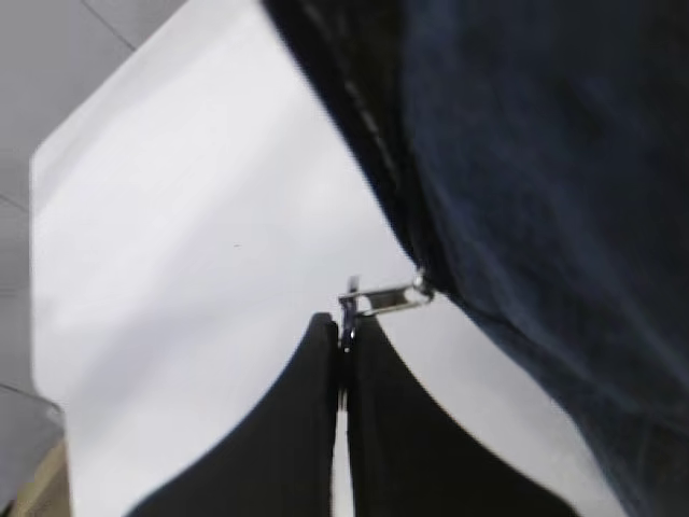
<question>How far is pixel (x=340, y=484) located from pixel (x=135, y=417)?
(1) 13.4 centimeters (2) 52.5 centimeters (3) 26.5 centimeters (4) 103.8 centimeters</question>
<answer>(1)</answer>
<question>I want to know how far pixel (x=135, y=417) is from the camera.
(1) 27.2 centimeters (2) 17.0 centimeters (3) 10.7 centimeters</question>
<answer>(1)</answer>
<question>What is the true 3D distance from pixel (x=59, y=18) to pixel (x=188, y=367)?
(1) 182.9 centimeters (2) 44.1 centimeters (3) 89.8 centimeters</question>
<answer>(3)</answer>
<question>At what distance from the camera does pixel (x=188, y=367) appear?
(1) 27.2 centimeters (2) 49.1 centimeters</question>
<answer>(1)</answer>
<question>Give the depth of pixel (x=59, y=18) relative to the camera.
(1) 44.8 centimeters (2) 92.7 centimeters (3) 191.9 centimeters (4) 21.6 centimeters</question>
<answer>(2)</answer>
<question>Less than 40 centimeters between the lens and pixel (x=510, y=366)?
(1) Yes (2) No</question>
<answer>(1)</answer>
